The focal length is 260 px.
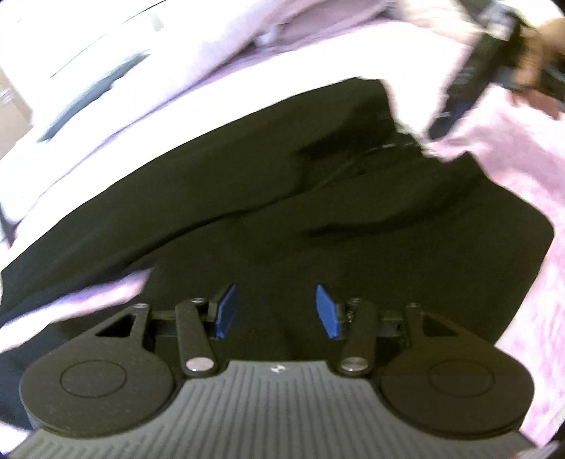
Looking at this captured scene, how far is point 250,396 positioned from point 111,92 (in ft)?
2.22

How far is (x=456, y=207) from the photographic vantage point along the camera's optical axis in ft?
0.71

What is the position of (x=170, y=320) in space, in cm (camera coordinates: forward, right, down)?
(9.2, -4.5, 3.3)

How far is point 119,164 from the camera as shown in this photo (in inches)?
16.99

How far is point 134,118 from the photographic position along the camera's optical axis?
50.0 centimetres

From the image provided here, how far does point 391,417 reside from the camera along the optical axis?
0.139 ft

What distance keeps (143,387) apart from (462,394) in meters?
0.08

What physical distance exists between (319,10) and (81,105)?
24.38 inches

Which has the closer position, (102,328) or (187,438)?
(187,438)

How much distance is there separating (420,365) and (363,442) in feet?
0.10

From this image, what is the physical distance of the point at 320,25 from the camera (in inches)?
16.06

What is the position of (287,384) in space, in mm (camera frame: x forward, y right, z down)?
(55, 1, 36)

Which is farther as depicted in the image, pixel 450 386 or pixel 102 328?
pixel 102 328

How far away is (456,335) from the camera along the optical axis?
7.1cm

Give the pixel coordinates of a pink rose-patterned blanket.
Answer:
(523, 184)

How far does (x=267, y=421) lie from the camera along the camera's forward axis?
4.4 cm

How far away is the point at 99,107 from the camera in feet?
1.50
